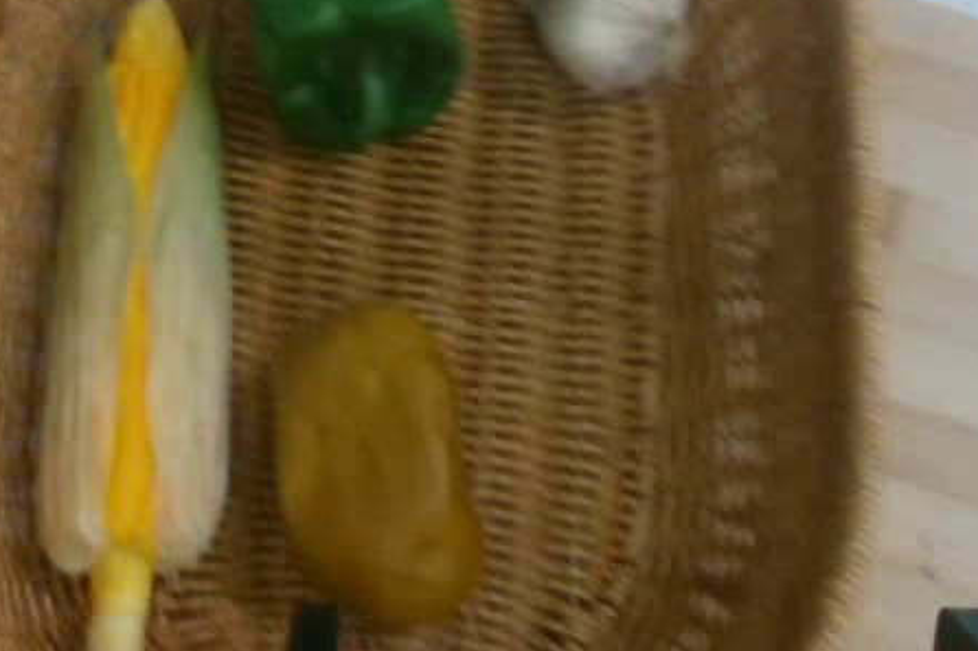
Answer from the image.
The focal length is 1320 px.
<question>How wide must the gripper open to fit around the yellow-brown potato at <376, 459>?</question>
<answer>Roughly 2.1 inches.</answer>
<question>Report the depth value at the basket at <781, 275>.</question>
<answer>Roughly 15.0 inches.</answer>
<question>What's the biggest dimension of the yellow-brown potato at <376, 459>?</question>
<answer>Roughly 3.6 inches.</answer>
<question>depth of the garlic bulb at <610, 3></question>
<answer>Roughly 15.8 inches.</answer>
